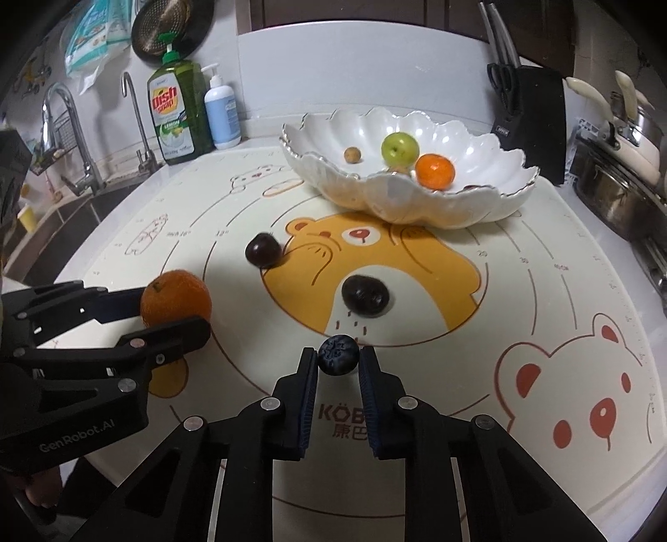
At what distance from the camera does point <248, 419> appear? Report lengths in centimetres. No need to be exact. 7 centimetres
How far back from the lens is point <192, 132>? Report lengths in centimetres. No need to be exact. 37 centimetres
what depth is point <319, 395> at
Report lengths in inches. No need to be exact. 5 inches
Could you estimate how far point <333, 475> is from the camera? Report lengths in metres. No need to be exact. 0.10 metres
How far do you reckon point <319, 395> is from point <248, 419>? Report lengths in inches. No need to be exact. 3 inches
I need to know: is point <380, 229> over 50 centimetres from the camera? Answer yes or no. no
